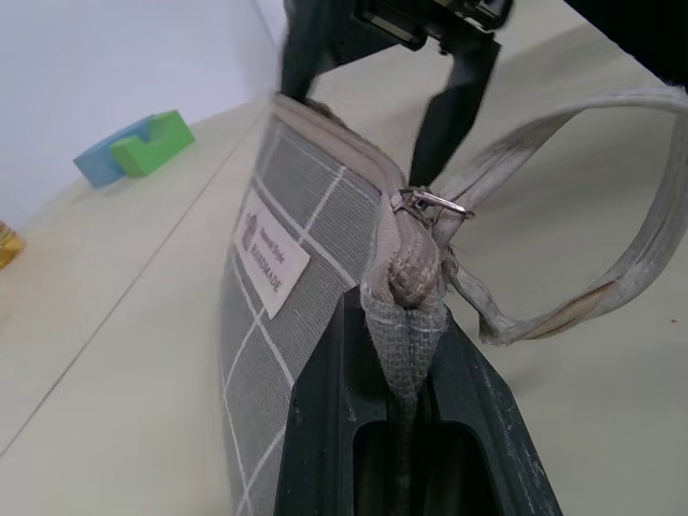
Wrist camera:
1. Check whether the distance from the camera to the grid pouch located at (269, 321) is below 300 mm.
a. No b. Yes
b
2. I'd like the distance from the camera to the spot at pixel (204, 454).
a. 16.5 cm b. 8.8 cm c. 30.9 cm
a
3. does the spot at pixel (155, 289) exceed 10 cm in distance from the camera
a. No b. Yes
b
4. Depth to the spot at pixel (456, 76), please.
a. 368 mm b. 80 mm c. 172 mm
c
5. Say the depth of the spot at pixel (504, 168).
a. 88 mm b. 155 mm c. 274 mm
a
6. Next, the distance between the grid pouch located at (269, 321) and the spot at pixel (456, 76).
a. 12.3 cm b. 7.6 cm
a
